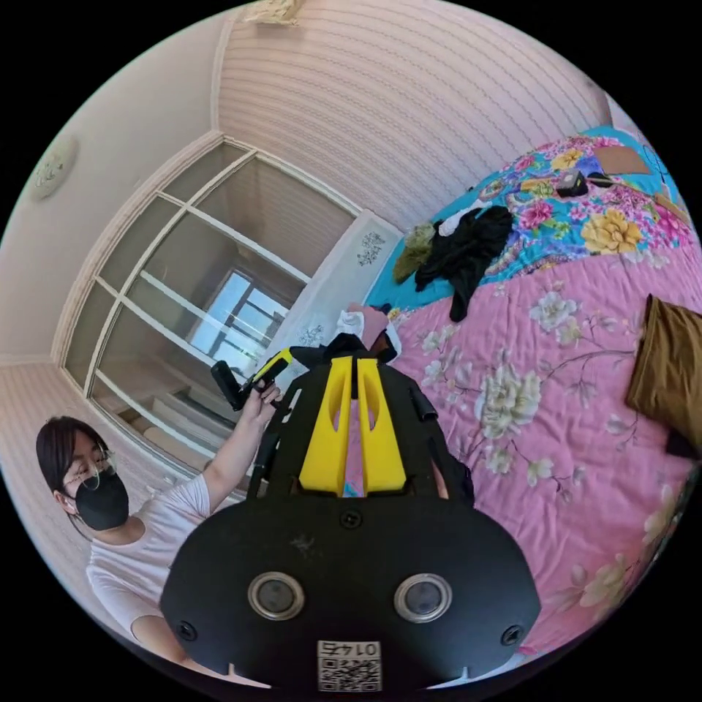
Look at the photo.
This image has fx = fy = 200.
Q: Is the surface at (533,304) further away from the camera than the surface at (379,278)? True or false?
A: False
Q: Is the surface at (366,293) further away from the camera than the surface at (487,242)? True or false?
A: True
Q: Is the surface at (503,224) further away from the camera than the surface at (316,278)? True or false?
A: False
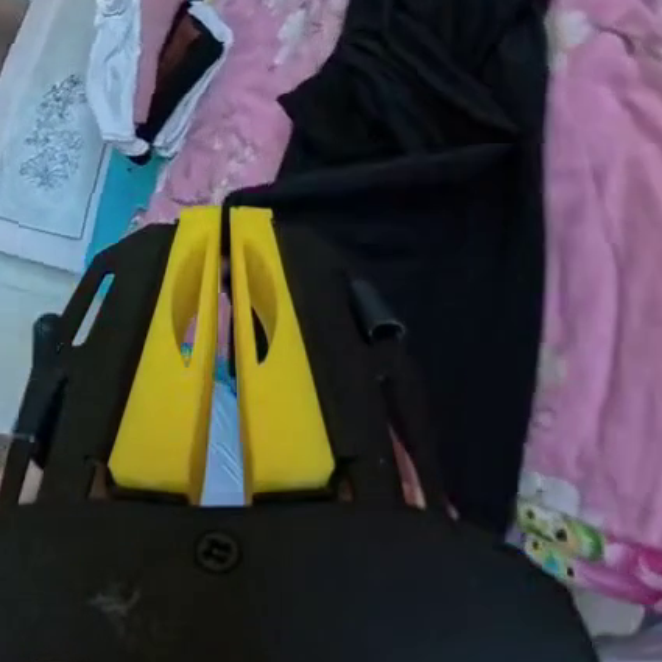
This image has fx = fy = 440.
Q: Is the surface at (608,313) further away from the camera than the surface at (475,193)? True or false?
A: False
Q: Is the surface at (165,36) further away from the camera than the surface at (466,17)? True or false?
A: True
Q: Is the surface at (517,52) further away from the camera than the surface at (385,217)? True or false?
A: False
